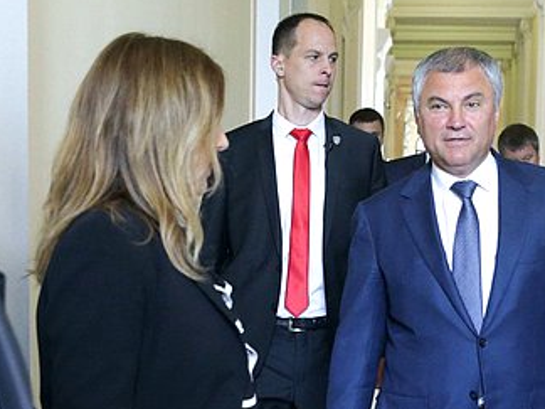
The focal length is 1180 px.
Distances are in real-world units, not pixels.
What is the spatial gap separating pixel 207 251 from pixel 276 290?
0.25m

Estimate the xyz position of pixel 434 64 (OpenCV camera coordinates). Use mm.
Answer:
(396, -339, 2887)

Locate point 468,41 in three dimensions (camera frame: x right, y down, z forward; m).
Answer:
(5.82, -4.83, 35.08)

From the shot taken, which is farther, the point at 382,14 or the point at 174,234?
the point at 382,14

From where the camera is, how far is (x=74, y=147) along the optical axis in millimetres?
2094

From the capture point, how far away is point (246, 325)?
3.64 m

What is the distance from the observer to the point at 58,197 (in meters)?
2.09

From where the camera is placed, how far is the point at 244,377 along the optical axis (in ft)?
6.96

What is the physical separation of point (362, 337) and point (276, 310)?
0.87m

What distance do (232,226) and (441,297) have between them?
1.20 metres

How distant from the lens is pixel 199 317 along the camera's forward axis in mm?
2040

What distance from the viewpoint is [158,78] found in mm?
2045

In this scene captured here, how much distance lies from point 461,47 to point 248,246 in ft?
3.56

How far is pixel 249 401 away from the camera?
217 cm

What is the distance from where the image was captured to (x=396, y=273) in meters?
2.79

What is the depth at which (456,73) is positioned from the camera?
284cm

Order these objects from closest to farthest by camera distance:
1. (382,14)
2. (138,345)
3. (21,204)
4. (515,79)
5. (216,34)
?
(138,345) → (21,204) → (216,34) → (382,14) → (515,79)

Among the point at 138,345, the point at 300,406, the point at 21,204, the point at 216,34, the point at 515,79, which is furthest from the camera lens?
the point at 515,79

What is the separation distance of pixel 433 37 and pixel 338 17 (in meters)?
24.6

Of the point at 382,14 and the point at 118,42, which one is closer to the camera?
the point at 118,42

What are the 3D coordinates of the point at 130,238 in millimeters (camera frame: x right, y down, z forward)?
(-230, 56, 1957)

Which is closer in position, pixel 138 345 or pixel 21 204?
pixel 138 345

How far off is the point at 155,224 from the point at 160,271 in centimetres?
8
